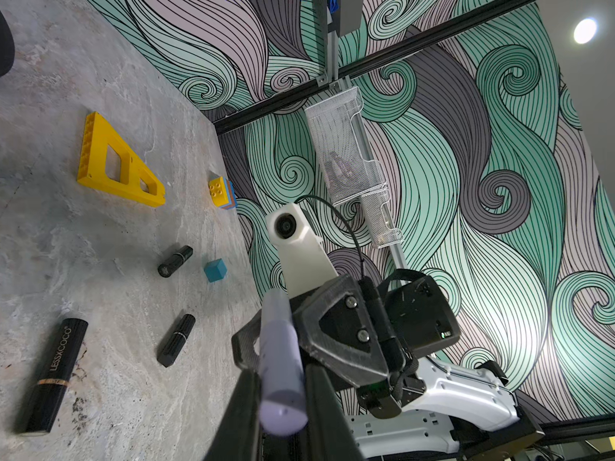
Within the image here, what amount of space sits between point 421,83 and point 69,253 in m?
0.892

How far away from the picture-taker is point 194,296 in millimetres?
426

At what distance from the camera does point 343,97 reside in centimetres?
72.9

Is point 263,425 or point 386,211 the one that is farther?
point 386,211

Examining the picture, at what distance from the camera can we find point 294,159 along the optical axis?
2.703 ft

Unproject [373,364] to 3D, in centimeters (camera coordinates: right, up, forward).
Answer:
(4.0, -7.9, 16.7)

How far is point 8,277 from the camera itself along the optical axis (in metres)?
0.182

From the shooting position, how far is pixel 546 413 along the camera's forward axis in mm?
744

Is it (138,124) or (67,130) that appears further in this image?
(138,124)

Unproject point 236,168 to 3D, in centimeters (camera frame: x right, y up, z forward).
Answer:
(-23.7, 19.0, 84.0)

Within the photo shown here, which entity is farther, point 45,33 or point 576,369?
point 576,369

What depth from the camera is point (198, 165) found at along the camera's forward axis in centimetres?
58.8

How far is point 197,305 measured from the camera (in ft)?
1.397

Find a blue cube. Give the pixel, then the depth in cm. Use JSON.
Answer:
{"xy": [215, 270], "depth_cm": 48.5}

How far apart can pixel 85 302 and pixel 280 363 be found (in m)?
0.266

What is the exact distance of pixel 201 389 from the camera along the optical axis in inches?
14.77

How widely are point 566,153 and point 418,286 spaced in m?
0.781

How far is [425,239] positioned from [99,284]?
2.498ft
